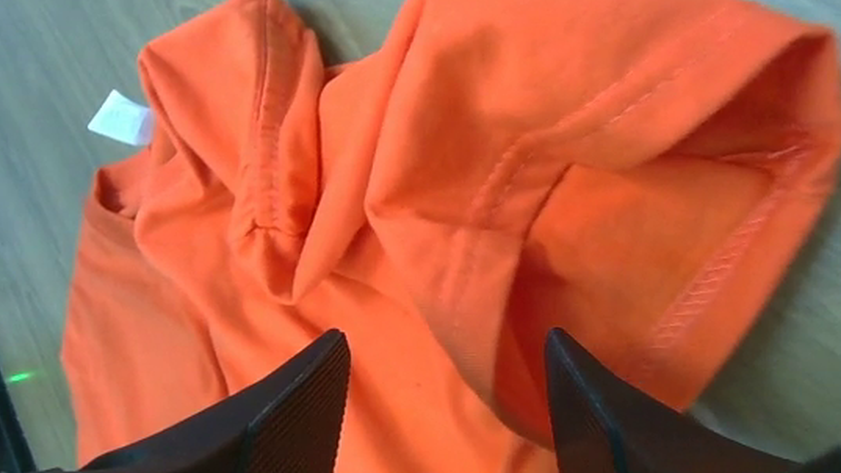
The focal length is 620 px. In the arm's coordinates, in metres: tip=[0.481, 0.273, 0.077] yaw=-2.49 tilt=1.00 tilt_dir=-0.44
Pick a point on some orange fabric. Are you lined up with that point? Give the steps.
Orange fabric: pixel (597, 160)
Spot straight below the gripper: (474, 336)
Error right in the image ≈ 0.031 m
Error up in the image ≈ 0.043 m
Image right, in the arm's axes = (cos(yaw), sin(yaw)) = (cos(-2.49), sin(-2.49)) = (-0.795, -0.606)
Image up, in the arm's axes = (-sin(yaw), cos(yaw)) = (0.606, -0.795)
Move = error right × image right + error up × image up = 0.031 × (-0.795, -0.606) + 0.043 × (0.606, -0.795) = (0.001, -0.053) m
Goal = tip + move = (0.481, 0.273) + (0.001, -0.053) = (0.482, 0.220) m
Distance to move = √(0.001² + (-0.053)²) = 0.053 m
Lined up (within 0.02 m)? 0.053 ≥ 0.02, so no
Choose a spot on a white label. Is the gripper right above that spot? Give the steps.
White label: pixel (124, 121)
Spot straight below the gripper: (474, 336)
Error right in the image ≈ -0.205 m
Error up in the image ≈ 0.084 m
Image right, in the arm's axes = (cos(yaw), sin(yaw)) = (cos(-2.49), sin(-2.49)) = (-0.795, -0.606)
Image up, in the arm's axes = (-sin(yaw), cos(yaw)) = (0.606, -0.795)
Move = error right × image right + error up × image up = -0.205 × (-0.795, -0.606) + 0.084 × (0.606, -0.795) = (0.214, 0.057) m
Goal = tip + move = (0.481, 0.273) + (0.214, 0.057) = (0.695, 0.330) m
Distance to move = √(0.214² + 0.057²) = 0.221 m
Lined up (within 0.02 m)? 0.221 ≥ 0.02, so no
